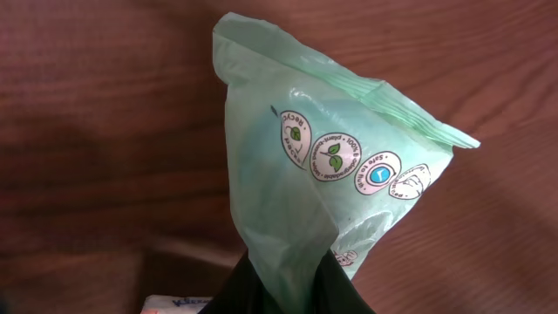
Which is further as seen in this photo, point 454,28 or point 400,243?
point 454,28

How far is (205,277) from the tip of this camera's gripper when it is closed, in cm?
6.9

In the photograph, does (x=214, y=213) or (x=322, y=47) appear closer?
(x=214, y=213)

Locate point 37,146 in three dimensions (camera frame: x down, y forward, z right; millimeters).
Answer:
(-5, 133, -116)

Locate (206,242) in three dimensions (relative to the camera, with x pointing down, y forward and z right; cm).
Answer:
(4.4, 14.8, -3.9)

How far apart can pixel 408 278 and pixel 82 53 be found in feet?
0.757

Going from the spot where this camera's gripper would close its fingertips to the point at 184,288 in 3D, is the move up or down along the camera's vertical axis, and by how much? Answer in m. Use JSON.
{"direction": "down", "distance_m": 0.032}

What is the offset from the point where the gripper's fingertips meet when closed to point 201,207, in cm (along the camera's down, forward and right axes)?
(-0.7, 5.6, -4.1)

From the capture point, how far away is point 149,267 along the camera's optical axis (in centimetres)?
13.8

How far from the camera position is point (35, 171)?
0.430ft

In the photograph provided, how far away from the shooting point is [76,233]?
0.432ft

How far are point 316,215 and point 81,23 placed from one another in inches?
6.37

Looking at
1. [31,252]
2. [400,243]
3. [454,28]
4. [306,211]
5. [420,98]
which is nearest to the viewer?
[306,211]

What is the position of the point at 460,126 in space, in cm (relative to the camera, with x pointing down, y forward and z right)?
(-2.4, 21.9, 14.0)

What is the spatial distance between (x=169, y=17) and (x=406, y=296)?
22.4cm

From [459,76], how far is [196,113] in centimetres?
20.9

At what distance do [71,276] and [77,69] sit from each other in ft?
0.334

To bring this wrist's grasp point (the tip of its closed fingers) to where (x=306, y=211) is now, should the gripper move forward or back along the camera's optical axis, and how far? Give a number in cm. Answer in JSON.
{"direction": "back", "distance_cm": 1.7}

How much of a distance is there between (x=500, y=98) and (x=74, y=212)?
0.314 metres

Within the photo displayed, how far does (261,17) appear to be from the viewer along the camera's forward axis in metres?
0.182

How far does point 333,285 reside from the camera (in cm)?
6.3

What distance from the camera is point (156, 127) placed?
151 mm

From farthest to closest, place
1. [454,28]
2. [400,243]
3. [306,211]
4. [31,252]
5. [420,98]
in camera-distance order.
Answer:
1. [454,28]
2. [420,98]
3. [400,243]
4. [31,252]
5. [306,211]

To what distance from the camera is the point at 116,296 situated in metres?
0.132

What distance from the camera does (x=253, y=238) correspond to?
3.04 inches

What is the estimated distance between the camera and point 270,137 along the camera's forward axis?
83 mm

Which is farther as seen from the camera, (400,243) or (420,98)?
(420,98)
